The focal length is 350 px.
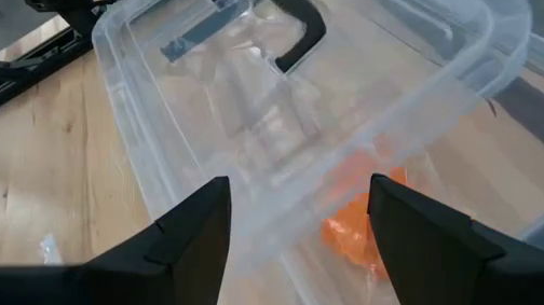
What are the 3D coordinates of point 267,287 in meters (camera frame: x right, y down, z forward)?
(-0.004, 0.111, 0.295)

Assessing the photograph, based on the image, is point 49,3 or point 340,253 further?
point 49,3

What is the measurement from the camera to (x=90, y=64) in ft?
1.810

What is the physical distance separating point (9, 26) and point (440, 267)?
3.001m

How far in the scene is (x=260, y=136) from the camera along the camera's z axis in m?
0.368

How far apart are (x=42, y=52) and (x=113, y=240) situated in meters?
0.422

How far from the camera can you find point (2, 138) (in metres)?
0.537

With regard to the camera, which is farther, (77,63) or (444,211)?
(77,63)

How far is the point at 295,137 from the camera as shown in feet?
1.159

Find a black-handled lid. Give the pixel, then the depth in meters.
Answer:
[290, 18], 0.437 meters

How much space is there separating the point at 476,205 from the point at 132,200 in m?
0.332

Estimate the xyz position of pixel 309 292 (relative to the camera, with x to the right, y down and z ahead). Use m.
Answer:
(0.029, 0.110, 0.282)

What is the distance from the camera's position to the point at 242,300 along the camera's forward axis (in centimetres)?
29.7

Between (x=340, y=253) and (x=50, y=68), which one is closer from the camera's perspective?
(x=340, y=253)

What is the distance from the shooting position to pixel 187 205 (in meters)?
0.082

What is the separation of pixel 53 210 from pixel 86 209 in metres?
0.054

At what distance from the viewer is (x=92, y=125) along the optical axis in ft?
1.559

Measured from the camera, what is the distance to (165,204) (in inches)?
14.45
